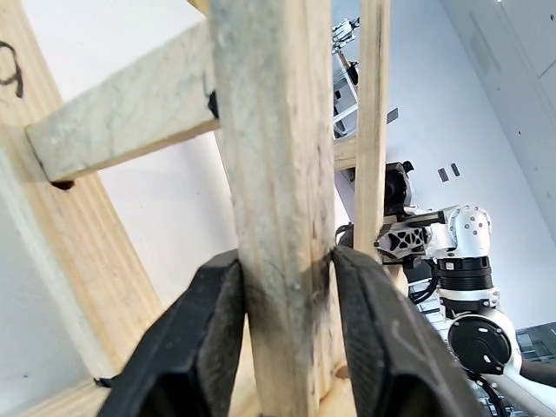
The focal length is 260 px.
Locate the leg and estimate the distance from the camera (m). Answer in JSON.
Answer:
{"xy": [278, 173], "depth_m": 0.070}

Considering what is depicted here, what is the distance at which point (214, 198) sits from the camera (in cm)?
27.7

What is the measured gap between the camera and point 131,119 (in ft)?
0.302

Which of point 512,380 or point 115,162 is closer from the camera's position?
point 115,162

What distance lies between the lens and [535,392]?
30.2 cm

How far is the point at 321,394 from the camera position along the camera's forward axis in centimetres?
9.5

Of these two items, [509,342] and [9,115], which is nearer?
[9,115]

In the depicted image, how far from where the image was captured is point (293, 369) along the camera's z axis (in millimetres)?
85

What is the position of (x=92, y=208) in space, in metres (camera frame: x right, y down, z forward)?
(-0.093, -0.009, 0.127)

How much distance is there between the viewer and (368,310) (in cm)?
6.2

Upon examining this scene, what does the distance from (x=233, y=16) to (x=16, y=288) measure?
0.151 m

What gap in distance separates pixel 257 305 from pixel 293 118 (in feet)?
0.180

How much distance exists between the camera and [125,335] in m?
0.123

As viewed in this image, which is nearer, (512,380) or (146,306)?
(146,306)

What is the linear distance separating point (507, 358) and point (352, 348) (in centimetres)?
36.5

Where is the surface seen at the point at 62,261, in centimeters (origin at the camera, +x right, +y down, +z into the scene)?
(-9.6, 1.5, 11.3)

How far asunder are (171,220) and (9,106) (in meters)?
0.123

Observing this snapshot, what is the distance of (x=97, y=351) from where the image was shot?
11.6 cm

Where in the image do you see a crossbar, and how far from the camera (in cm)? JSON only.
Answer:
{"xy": [122, 121], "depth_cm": 9.4}
